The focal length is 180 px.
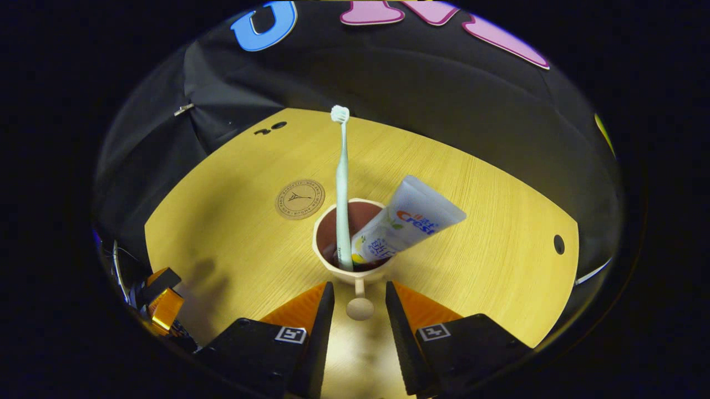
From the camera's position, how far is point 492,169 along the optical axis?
0.30 m

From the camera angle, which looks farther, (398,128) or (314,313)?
(398,128)

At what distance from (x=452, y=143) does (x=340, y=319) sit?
1.416 ft

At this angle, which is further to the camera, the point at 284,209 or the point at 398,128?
the point at 398,128

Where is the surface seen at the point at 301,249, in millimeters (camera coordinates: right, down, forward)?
(-75, 70, 231)

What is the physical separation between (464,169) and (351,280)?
1.039ft

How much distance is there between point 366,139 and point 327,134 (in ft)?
0.33

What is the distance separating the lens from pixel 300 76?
37.3 cm

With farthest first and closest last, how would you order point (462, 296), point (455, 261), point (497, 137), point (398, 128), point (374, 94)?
1. point (398, 128)
2. point (374, 94)
3. point (497, 137)
4. point (455, 261)
5. point (462, 296)

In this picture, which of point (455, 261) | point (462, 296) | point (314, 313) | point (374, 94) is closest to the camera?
point (314, 313)

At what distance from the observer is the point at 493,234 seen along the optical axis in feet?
0.71

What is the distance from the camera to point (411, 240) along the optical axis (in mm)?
104

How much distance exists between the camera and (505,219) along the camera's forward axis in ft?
0.75

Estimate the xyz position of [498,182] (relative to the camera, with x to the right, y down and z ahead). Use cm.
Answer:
(29.2, -5.2, 28.0)

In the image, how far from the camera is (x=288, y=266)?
0.707 feet

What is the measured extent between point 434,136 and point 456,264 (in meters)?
0.32

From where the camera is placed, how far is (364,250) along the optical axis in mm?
137

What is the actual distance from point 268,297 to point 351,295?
0.365 ft

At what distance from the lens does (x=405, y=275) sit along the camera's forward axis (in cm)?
19.9

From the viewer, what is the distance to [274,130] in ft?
1.55

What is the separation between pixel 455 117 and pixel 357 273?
0.36 meters

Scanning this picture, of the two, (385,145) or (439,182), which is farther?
(385,145)

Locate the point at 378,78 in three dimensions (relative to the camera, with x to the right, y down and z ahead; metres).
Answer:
(0.046, -0.304, 0.292)
